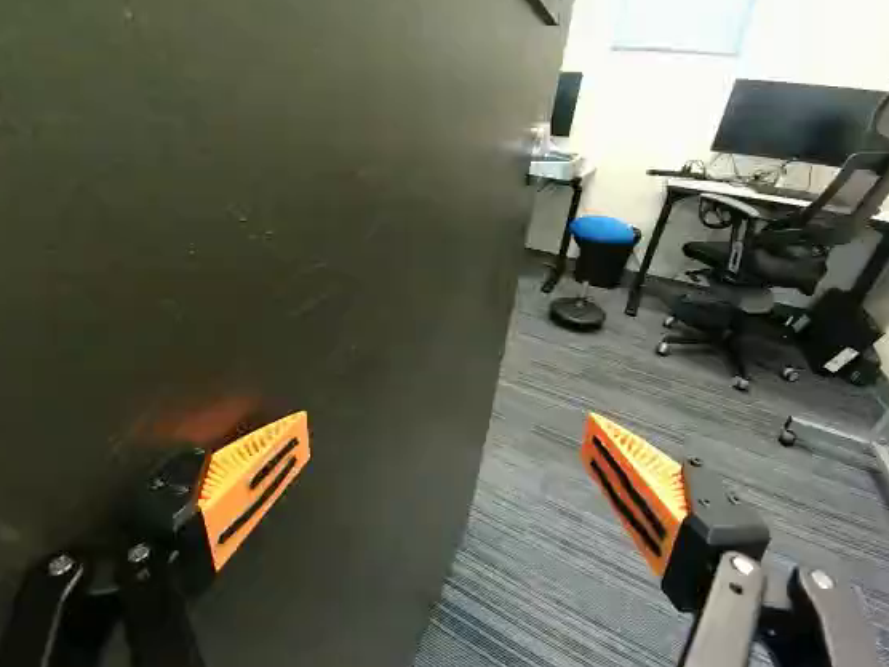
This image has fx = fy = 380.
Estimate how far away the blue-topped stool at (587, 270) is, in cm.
194.8
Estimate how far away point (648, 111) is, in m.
2.40
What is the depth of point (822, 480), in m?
1.35
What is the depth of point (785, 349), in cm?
216.2
